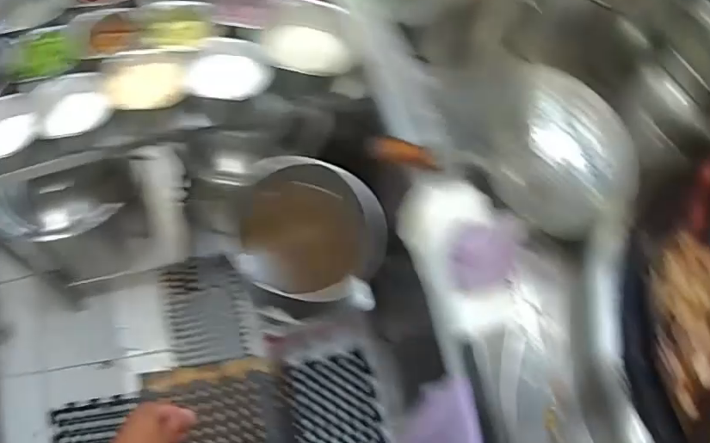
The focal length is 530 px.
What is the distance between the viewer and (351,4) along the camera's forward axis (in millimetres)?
850

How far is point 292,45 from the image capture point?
0.77 m

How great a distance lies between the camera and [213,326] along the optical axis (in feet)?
4.39

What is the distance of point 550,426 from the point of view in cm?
64.0

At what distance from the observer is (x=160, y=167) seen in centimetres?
107.4

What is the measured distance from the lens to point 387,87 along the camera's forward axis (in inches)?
32.46

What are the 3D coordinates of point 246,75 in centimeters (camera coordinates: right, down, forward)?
(-15.6, -22.5, 78.0)

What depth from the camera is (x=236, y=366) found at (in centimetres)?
131.4

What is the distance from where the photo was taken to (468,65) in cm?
89.0

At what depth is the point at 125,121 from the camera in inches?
29.18
